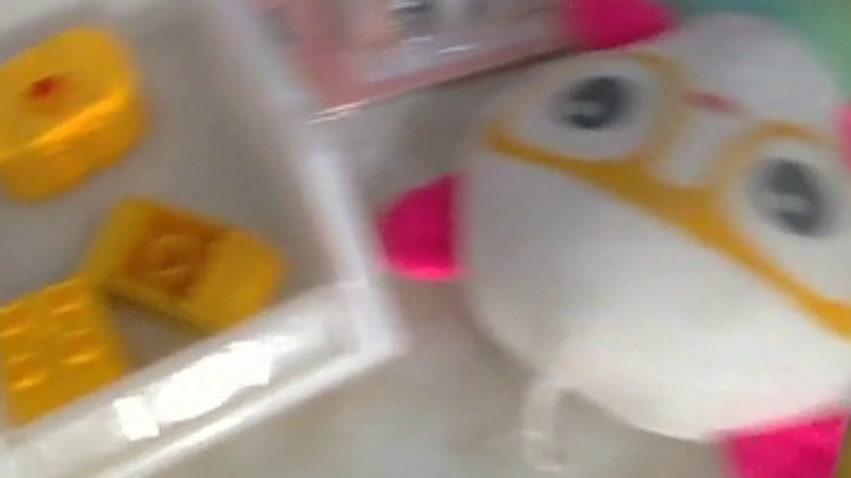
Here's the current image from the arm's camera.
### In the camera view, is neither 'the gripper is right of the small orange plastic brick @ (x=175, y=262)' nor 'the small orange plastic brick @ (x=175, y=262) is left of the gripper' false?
yes

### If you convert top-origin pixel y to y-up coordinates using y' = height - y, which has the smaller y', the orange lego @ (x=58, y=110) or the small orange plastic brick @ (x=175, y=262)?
the small orange plastic brick

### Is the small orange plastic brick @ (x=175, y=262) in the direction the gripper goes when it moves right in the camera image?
no

